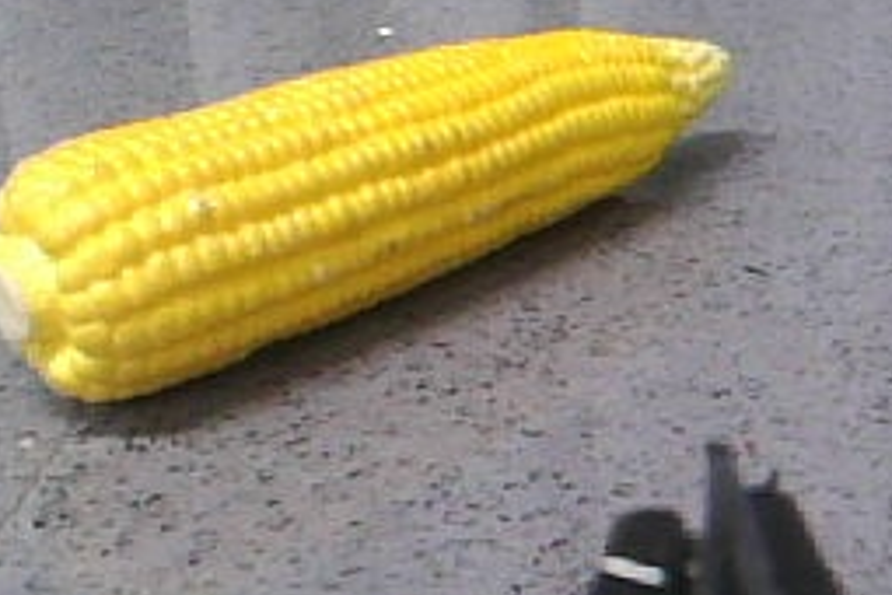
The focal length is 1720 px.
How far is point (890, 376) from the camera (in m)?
0.329
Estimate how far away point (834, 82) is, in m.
0.483
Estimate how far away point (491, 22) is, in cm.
53.4
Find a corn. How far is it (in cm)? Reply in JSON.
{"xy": [169, 246], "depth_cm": 30.5}
